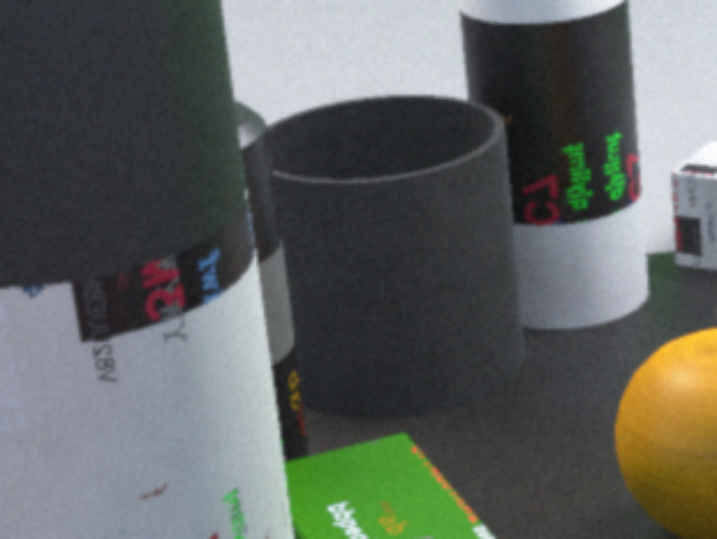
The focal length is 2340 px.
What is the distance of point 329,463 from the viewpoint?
679 mm

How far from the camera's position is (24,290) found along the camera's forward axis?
0.52 meters

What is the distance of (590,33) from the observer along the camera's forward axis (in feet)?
2.63

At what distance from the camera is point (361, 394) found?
2.581ft

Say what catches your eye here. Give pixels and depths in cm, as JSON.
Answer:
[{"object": "mug", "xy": [398, 253], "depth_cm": 76.5}, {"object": "bottle", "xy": [549, 17], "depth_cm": 79.7}]

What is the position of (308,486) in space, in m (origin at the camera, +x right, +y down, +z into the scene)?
(-0.014, 0.062, 0.667)

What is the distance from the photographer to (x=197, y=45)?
519mm

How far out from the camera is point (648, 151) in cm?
100.4

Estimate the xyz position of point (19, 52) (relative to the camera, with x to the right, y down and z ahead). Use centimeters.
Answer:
(-7.2, -4.6, 49.5)

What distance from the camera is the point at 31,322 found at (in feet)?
1.70

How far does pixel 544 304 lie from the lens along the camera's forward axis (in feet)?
2.75
